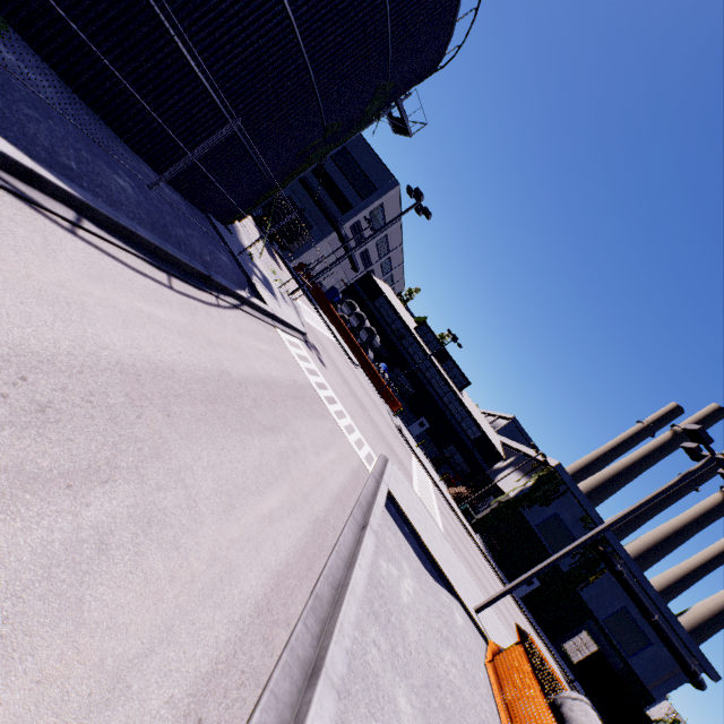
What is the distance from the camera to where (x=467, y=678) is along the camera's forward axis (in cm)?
838

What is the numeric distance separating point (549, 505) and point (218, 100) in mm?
39996

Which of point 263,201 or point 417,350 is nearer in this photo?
point 263,201

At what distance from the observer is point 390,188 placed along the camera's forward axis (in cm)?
3994

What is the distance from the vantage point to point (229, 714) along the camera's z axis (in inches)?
118

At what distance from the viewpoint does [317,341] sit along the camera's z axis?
22484 mm

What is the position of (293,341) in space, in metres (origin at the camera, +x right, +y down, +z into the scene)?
(-2.95, -0.90, 15.60)

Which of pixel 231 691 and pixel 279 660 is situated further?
pixel 279 660

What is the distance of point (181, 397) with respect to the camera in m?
5.28

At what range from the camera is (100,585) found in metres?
2.74

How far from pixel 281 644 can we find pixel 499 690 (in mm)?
9613

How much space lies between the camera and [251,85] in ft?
37.0

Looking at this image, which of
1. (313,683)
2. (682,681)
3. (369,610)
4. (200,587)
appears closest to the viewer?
(200,587)

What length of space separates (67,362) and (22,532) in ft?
6.21

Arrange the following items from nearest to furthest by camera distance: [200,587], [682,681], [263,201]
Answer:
[200,587], [263,201], [682,681]

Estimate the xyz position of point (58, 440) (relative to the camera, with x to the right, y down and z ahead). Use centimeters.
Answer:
(-265, 69, 316)

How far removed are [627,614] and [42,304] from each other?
47.9m

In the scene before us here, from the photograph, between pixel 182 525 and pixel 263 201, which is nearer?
pixel 182 525

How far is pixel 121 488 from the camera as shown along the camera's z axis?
343 cm

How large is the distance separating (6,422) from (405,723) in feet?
22.1

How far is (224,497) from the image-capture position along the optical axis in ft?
15.5

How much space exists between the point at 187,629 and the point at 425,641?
23.4ft

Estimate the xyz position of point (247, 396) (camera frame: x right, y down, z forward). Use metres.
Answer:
(-2.36, 0.71, 7.44)
